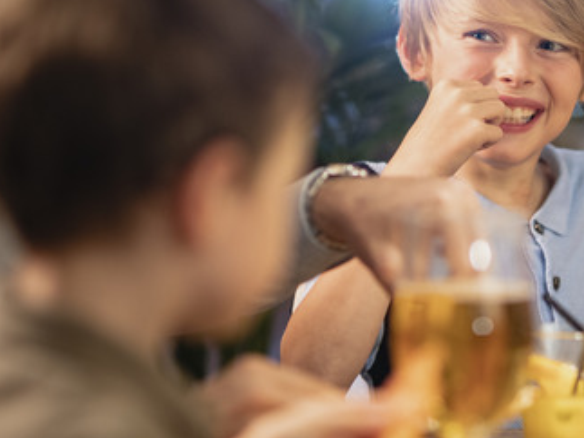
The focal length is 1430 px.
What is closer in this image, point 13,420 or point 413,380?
point 13,420

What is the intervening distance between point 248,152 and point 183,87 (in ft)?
0.20

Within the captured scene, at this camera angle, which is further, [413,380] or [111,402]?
[413,380]

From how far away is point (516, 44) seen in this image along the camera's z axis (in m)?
1.94

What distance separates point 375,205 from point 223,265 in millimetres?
501

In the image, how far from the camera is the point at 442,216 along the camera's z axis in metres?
1.04

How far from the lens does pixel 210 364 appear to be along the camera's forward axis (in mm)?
2690

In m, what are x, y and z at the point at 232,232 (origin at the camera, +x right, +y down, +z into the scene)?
(-0.03, 0.01, 0.85)

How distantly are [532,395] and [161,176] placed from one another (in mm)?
575

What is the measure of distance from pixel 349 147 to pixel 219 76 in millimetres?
1781

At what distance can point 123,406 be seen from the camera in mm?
789

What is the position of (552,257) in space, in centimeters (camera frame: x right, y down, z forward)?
(37, 6, 200)

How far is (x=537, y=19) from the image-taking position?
1933 millimetres

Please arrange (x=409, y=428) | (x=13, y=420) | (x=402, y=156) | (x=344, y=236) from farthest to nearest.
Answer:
(x=402, y=156) → (x=344, y=236) → (x=409, y=428) → (x=13, y=420)

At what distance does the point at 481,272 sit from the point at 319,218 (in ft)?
1.37

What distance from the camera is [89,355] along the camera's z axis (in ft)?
2.66

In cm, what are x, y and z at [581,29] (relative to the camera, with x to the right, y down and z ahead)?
(40, -26, 196)

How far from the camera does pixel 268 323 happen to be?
8.49 feet

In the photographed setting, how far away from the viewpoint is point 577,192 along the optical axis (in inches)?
82.3

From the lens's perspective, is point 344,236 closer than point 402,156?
Yes

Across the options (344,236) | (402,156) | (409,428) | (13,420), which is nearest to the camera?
(13,420)

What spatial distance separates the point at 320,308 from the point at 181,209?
953 mm

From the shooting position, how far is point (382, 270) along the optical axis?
134 cm
